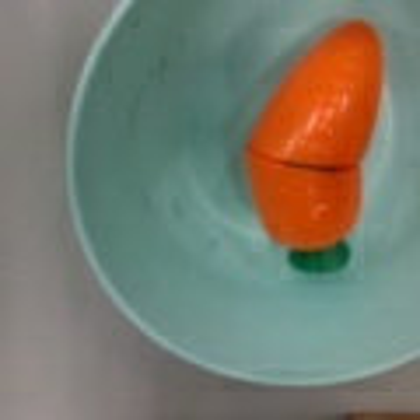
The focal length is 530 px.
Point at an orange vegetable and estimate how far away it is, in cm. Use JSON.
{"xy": [306, 148], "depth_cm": 14.9}
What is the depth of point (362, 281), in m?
0.185
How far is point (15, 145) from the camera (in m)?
0.183
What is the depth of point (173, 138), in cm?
17.4
